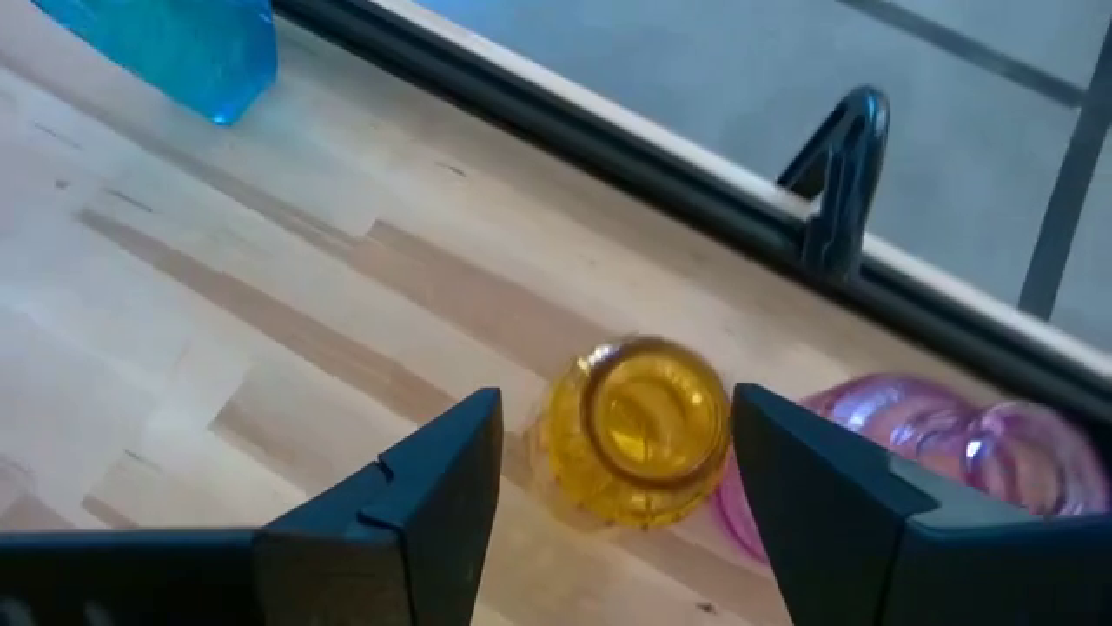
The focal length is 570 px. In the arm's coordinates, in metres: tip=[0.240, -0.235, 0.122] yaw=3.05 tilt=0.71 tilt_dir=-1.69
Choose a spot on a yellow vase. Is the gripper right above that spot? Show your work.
Yellow vase: pixel (642, 418)
Where the gripper would land: (604, 437)
Error right in the image: about 0.010 m
Error up in the image: about 0.005 m
Image right, in the arm's axes = (cos(yaw), sin(yaw)) = (cos(3.05), sin(3.05)) = (-0.996, 0.091)
Image up, in the arm's axes = (-sin(yaw), cos(yaw)) = (-0.091, -0.996)
Move = error right * image right + error up * image up = 0.010 * (-0.996, 0.091) + 0.005 * (-0.091, -0.996) = (-0.010, -0.004) m
New position = tip + move = (0.240, -0.235) + (-0.010, -0.004) = (0.230, -0.239) m
Length of the move = sqrt((-0.010)^2 + (-0.004)^2) = 0.011 m
Lined up (within 0.02 m)? 0.011 < 0.02, so yes
